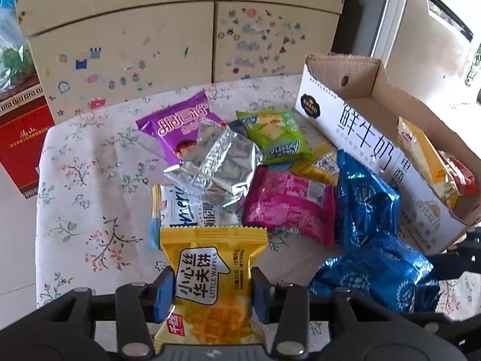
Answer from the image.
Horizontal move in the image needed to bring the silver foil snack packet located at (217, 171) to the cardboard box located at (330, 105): right.
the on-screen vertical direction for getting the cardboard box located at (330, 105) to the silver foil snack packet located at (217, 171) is down
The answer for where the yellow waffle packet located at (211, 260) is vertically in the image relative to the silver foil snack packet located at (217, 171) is down.
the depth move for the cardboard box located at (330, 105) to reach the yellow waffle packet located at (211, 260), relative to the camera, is closer
